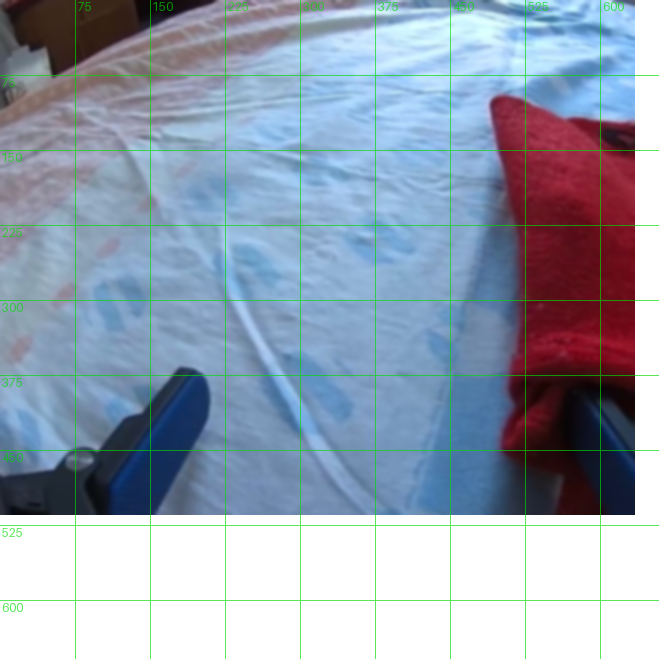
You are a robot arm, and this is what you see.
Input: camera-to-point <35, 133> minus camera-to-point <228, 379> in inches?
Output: 6.4
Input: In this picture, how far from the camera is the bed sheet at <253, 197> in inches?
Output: 7.6
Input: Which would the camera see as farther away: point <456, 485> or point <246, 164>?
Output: point <246, 164>
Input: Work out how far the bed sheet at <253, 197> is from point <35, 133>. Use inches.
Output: 9.9
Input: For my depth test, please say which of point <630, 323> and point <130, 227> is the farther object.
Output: point <130, 227>
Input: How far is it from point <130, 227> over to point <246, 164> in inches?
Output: 2.8
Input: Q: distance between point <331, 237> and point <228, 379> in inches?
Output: 2.8
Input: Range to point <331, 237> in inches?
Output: 6.6
